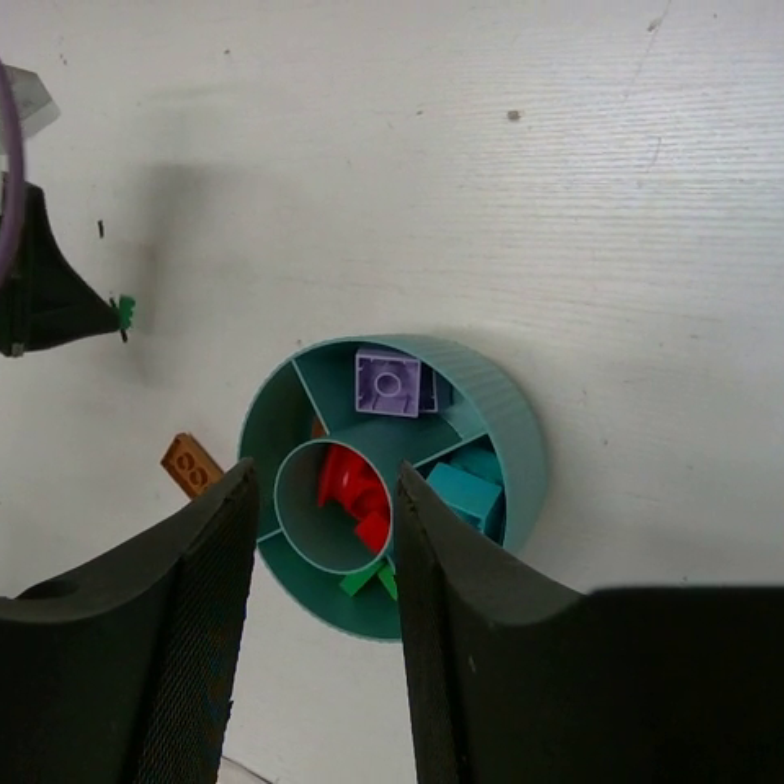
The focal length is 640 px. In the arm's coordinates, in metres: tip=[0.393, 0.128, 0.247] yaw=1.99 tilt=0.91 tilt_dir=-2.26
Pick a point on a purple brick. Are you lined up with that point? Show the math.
Purple brick: pixel (386, 374)
Spot straight below the gripper: (556, 395)
Offset right in the image ≈ -0.064 m
Offset up in the image ≈ 0.013 m
Image right, in the arm's axes = (cos(yaw), sin(yaw)) = (cos(1.99), sin(1.99)) = (-0.407, 0.913)
Image up, in the arm's axes = (-sin(yaw), cos(yaw)) = (-0.913, -0.407)
Move = offset right × image right + offset up × image up = -0.064 × (-0.407, 0.913) + 0.013 × (-0.913, -0.407) = (0.014, -0.064) m
New position = tip + move = (0.393, 0.128) + (0.014, -0.064) = (0.407, 0.064) m
Distance to move = √(0.014² + (-0.064)²) = 0.066 m
Lined up (within 0.02 m)? 0.066 ≥ 0.02, so no
